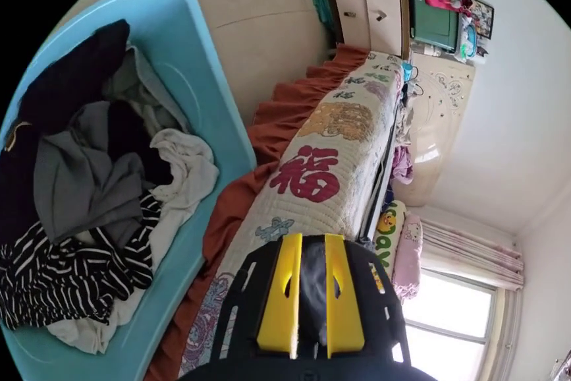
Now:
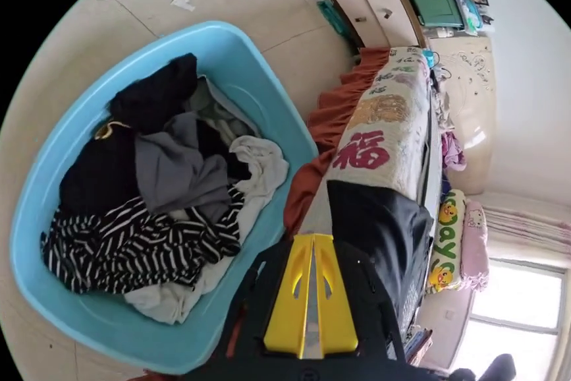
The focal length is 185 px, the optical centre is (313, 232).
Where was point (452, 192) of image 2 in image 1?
[394, 203]
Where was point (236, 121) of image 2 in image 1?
[162, 109]
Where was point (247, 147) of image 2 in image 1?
[172, 143]
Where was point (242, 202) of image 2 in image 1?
[158, 217]
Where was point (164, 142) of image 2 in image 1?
[65, 146]
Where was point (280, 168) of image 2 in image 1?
[208, 175]
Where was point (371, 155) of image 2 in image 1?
[317, 182]
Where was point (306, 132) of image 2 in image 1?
[244, 136]
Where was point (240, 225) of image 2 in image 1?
[152, 247]
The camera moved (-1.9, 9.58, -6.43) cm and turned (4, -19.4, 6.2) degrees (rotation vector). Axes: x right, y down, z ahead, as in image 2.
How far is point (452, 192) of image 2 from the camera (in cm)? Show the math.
Match in image 1: (394, 203)
Lens distortion: too large to triangulate
Estimated depth ≈ 169.3 cm
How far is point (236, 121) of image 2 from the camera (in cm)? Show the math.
Match in image 1: (162, 109)
Lens distortion: too large to triangulate
Estimated depth ≈ 40.2 cm
